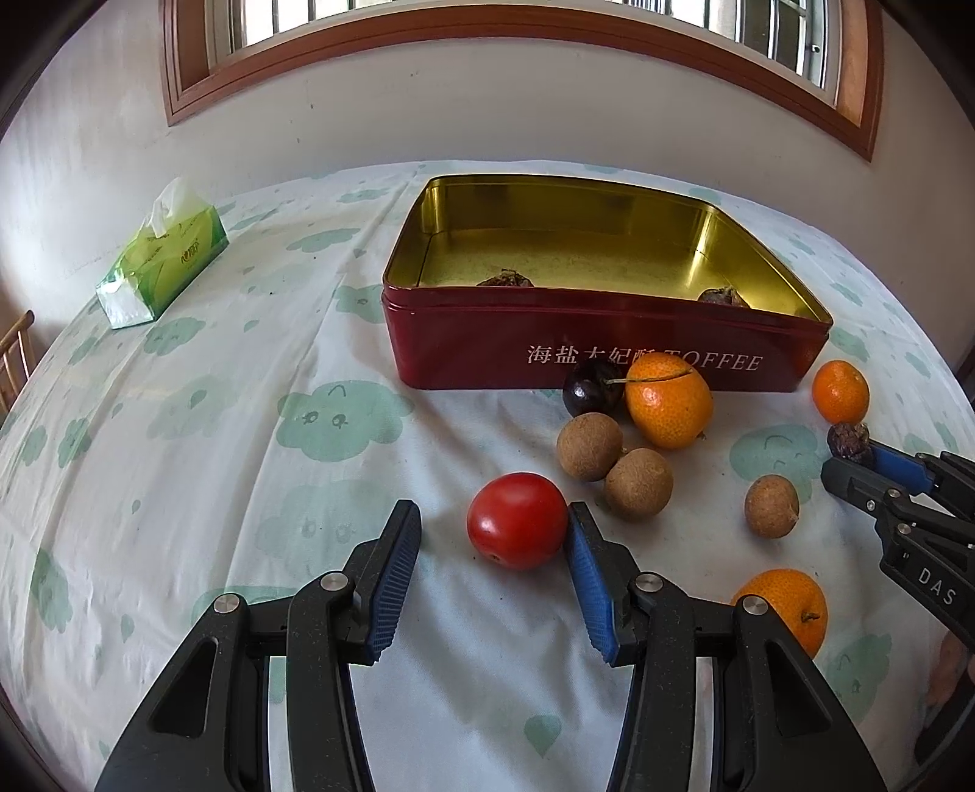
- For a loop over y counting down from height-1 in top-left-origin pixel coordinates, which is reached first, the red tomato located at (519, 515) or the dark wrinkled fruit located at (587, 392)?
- The red tomato.
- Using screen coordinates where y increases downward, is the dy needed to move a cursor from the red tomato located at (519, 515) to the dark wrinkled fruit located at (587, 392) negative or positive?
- Negative.
